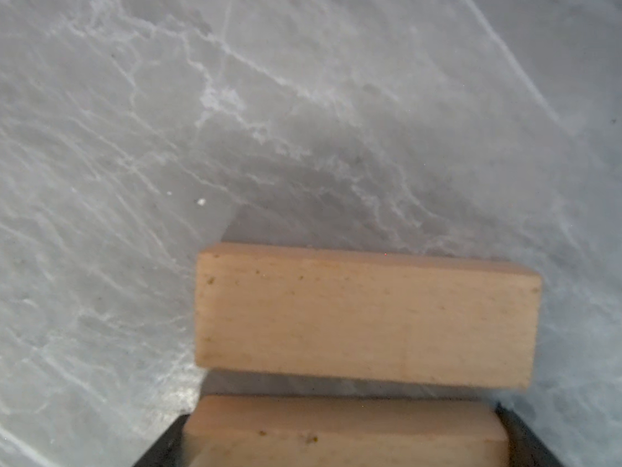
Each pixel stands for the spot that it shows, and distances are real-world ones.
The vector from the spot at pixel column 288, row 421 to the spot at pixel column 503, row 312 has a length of 54 millimetres.
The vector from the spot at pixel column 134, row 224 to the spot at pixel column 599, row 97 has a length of 119 millimetres.
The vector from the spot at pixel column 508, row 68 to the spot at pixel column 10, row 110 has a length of 123 millimetres.
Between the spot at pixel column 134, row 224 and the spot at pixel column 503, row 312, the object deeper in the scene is the spot at pixel column 134, row 224.
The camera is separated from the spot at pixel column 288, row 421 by 89 millimetres.
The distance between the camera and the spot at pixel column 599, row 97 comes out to 83 millimetres.
